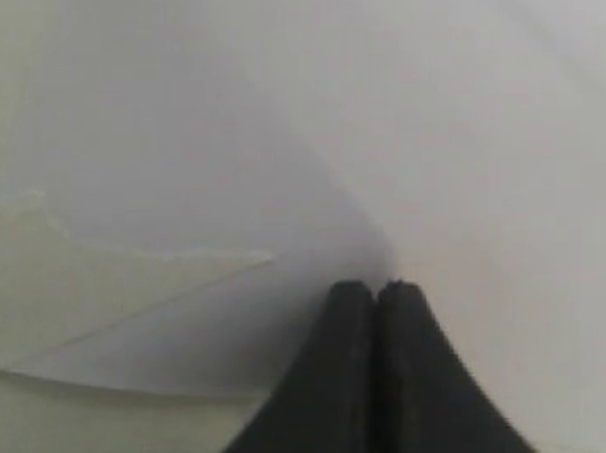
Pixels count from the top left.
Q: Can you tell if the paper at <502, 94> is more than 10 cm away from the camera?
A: yes
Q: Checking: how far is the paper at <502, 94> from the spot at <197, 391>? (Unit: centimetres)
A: 7.1 cm
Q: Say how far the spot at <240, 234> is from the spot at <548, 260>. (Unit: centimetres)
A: 5.8 cm
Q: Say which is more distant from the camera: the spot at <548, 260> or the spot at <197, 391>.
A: the spot at <548, 260>
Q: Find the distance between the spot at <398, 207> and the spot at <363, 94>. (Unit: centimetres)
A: 2.0 cm
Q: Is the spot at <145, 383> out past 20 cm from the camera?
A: no
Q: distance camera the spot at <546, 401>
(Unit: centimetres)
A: 15.1 cm
